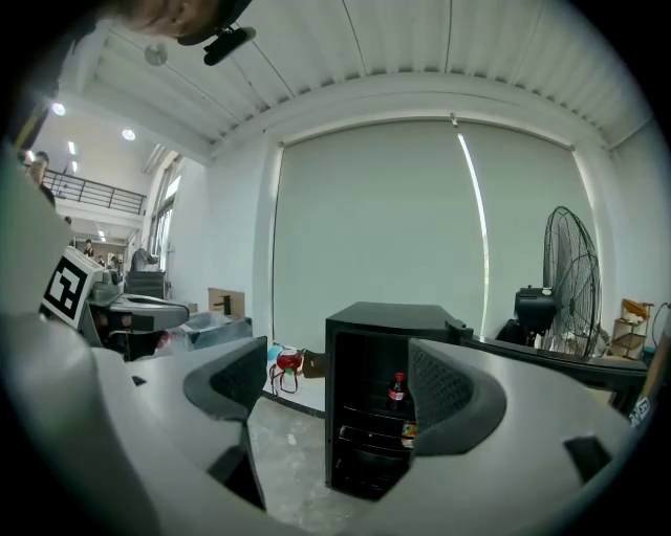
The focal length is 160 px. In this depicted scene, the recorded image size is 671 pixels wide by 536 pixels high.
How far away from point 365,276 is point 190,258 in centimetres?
224.1

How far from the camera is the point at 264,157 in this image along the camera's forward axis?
1364mm

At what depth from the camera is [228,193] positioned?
4.897 feet

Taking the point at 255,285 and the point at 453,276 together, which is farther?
the point at 255,285

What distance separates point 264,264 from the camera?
143.5 cm

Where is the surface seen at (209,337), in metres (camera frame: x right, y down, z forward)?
(-0.865, 0.485, 0.849)

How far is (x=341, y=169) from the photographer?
1311 millimetres

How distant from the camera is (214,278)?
1.46m

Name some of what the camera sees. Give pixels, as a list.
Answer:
- fridge [383, 311]
- soda bottle [396, 389]

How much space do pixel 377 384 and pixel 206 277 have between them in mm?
1958

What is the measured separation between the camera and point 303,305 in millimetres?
1393

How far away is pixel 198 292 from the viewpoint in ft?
5.11

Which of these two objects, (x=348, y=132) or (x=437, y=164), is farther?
(x=348, y=132)

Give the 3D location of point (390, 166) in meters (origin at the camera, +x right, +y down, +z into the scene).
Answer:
(0.454, -0.841, 1.169)

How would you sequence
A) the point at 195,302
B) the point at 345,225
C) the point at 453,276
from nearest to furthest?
the point at 453,276 → the point at 345,225 → the point at 195,302

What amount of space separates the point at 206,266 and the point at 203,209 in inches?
30.73

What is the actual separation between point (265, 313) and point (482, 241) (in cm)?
195.4

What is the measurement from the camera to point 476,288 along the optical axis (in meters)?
0.93
